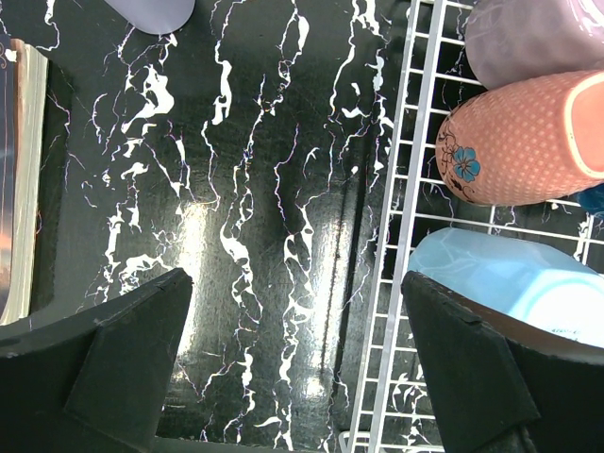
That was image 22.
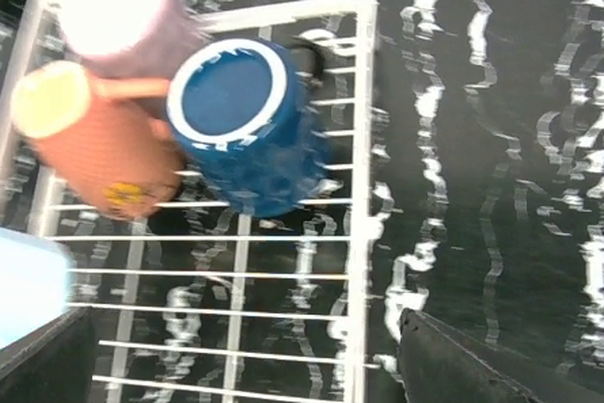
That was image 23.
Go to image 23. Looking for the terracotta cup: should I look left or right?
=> Left.
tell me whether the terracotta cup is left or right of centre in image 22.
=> Right.
